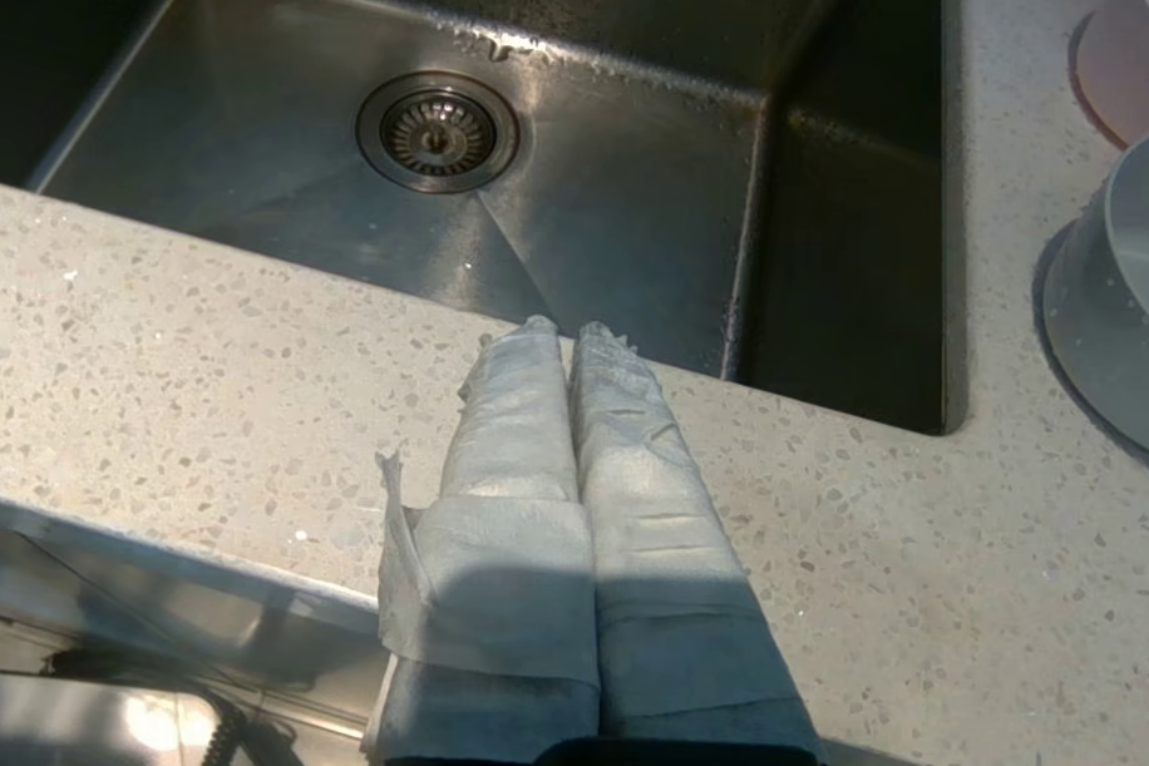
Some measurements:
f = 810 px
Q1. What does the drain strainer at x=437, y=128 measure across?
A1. Roughly 11.6 cm.

